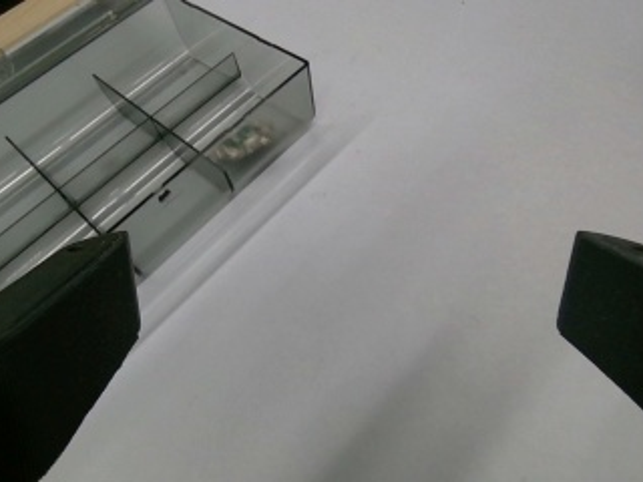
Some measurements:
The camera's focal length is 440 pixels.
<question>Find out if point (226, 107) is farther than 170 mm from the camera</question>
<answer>yes</answer>
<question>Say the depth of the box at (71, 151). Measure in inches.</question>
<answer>9.9 in</answer>
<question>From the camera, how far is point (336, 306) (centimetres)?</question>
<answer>18.8 cm</answer>
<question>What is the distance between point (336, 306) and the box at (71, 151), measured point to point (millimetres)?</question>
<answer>183 mm</answer>
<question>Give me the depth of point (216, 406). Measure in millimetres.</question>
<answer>174 mm</answer>
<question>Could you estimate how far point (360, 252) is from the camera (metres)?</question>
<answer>0.200 m</answer>
